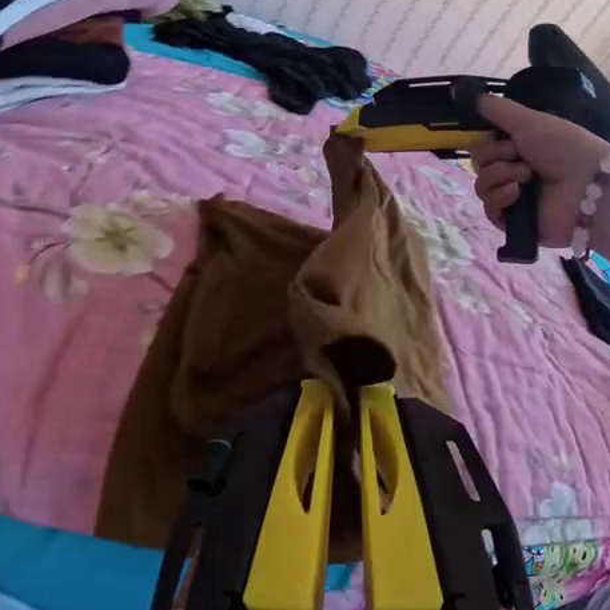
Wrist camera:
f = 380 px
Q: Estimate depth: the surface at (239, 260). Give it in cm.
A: It's 31 cm away.
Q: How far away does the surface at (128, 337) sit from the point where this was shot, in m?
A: 0.24 m from the camera.
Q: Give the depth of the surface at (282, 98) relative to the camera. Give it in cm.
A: 66 cm.
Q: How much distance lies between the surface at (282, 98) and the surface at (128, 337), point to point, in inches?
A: My estimate is 23 in.
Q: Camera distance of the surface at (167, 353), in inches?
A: Roughly 9 in.
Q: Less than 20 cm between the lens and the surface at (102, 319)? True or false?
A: False
